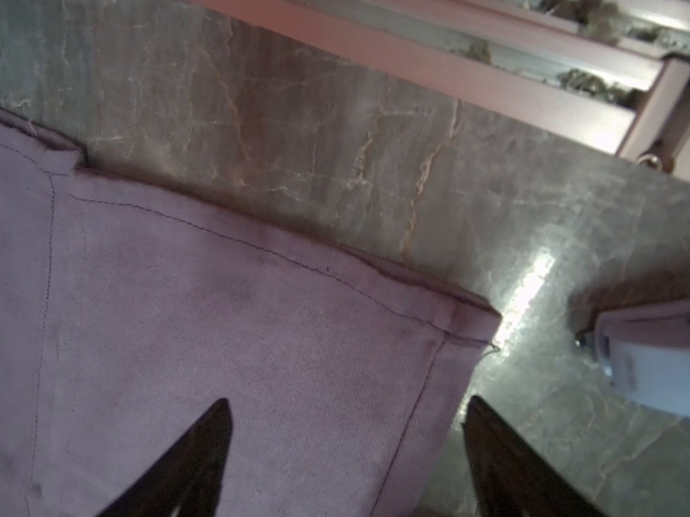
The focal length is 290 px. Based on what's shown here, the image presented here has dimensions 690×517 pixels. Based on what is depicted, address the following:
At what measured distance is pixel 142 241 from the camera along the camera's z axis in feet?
0.52

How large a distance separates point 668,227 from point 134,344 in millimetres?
257

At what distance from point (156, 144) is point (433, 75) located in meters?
0.14

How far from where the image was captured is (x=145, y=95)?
0.14 m

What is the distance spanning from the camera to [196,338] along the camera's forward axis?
161 mm

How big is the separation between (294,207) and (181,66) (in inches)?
3.32

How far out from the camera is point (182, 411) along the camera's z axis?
0.17 m

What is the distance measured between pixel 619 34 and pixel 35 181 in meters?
0.31

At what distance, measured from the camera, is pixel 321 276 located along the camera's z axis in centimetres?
13.8

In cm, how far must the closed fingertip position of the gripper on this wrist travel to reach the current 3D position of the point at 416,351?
5.0

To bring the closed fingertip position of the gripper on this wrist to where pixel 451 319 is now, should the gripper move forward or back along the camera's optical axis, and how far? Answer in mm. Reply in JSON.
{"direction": "forward", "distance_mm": 31}

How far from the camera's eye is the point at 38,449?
211 mm

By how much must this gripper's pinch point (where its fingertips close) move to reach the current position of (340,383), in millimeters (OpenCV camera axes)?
(-3, 9, 49)

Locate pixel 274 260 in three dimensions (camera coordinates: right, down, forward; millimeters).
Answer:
(-35, 1, 143)

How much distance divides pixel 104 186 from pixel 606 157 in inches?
9.15

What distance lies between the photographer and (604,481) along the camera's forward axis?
0.12 m

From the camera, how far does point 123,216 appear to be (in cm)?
15.8

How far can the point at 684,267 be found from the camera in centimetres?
10.5

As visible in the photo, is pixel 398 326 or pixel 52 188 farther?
pixel 52 188

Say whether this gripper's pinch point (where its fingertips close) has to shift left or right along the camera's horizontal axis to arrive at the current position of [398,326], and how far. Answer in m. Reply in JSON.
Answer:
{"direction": "right", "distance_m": 0.024}

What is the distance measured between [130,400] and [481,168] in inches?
9.03

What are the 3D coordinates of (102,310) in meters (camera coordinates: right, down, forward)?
(-0.145, 0.029, 0.174)

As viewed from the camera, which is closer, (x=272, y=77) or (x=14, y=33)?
(x=272, y=77)

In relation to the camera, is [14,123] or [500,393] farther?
[14,123]

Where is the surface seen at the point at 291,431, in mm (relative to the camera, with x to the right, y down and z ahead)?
(-29, 86, 157)
